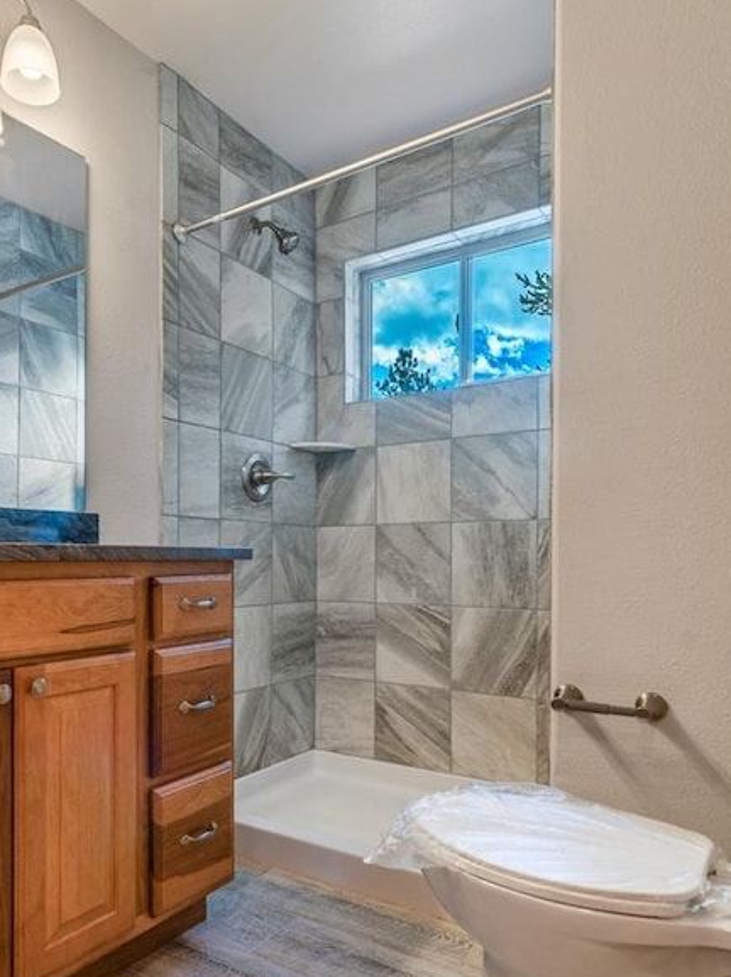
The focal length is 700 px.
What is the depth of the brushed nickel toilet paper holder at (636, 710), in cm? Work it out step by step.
Edges: (550, 696), (669, 710)
Real size ≈ 22.4 cm
Size in pixels = sqrt((669 - 550)^2 + (710 - 696)^2) = 120 px
Distance = focal length * real size / size in pixels = 700 * 22.4 / 120 = 130.7 cm
